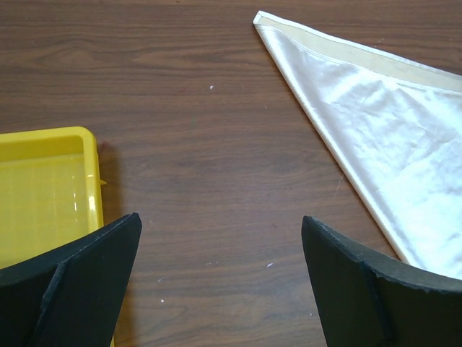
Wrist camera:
Q: fingers to the cloth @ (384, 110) how far
A: 42.1 cm
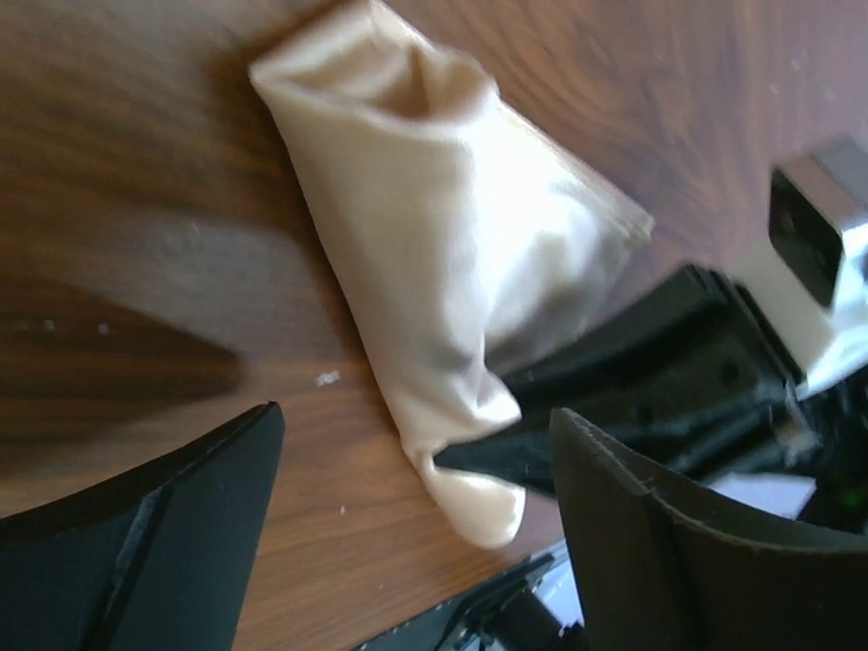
Q: fingers to the cloth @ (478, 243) how far
A: 5.2 cm
